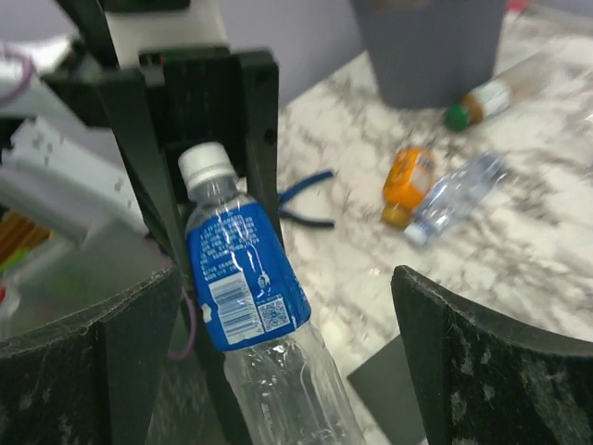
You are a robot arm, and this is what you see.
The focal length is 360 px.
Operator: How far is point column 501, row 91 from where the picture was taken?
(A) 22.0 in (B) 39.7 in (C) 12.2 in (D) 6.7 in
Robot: (A)
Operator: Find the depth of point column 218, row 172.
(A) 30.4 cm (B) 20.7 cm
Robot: (B)
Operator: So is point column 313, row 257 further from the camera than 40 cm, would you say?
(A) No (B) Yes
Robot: (B)
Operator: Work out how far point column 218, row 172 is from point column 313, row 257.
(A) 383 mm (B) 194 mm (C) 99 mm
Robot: (A)
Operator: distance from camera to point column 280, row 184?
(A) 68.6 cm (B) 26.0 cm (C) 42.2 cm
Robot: (A)
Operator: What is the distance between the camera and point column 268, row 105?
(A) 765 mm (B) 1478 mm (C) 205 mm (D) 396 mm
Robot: (C)
